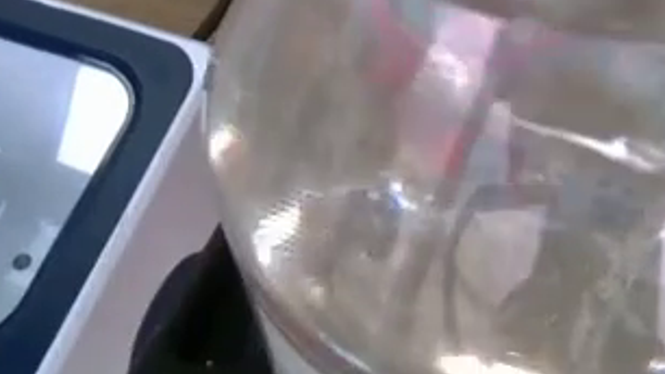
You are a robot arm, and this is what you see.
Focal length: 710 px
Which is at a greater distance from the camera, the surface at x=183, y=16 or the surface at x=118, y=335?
the surface at x=183, y=16
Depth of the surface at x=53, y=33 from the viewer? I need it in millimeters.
188 millimeters
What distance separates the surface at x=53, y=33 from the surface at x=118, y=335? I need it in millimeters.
78 millimeters
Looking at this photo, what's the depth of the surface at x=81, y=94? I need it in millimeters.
184 millimeters
